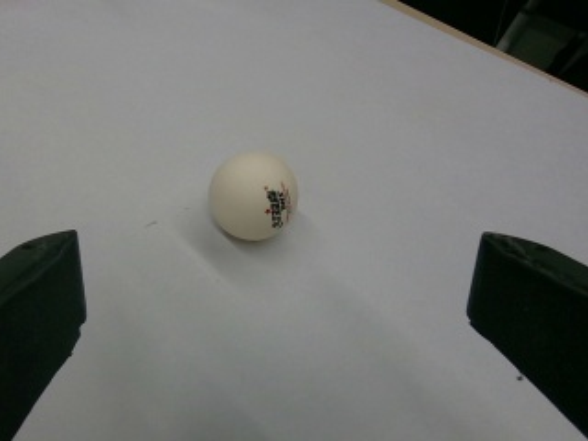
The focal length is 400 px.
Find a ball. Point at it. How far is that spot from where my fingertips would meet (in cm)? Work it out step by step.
Where the fingertips would meet: pixel (273, 243), depth ≈ 11.2 cm
Ball: pixel (252, 195), depth ≈ 16.2 cm
Forward = object depth - fingertip depth = 16.2 - 11.2 = 5.0 cm
Right of the fingertips ≈ -0.4 cm
Down from the fingertips ≈ -1.6 cm
Distance = √(forward² + right² + down²) = √(5.0² + (-0.4)² + (-1.6)²) = 5.3 cm
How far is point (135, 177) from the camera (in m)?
0.202
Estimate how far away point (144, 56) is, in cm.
27.7
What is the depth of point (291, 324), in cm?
16.4
